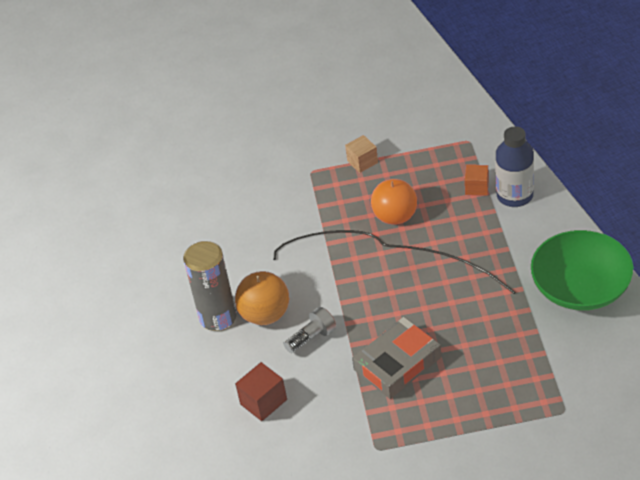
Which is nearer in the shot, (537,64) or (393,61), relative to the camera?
(393,61)

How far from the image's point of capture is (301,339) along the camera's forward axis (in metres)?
1.929

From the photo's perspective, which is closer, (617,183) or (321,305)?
(321,305)

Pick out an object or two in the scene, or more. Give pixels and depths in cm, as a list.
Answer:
- bolt (311, 329): 193.5 cm

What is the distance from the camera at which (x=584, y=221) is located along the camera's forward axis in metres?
2.051

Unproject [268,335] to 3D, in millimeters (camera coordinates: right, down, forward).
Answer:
(-70, 130, 1970)

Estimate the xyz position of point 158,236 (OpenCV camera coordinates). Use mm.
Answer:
(-237, -5, 2119)

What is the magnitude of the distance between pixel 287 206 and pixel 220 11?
49.0cm

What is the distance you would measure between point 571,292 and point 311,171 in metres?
0.451

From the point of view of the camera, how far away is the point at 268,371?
73.58 inches

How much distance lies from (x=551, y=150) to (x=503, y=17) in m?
0.483

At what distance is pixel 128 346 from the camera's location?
78.08 inches

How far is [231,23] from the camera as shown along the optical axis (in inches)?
95.99

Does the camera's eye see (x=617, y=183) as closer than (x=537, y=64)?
Yes

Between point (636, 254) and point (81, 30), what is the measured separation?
4.083 ft

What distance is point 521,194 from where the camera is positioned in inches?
81.29

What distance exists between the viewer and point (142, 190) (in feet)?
7.178

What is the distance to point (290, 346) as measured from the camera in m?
1.920
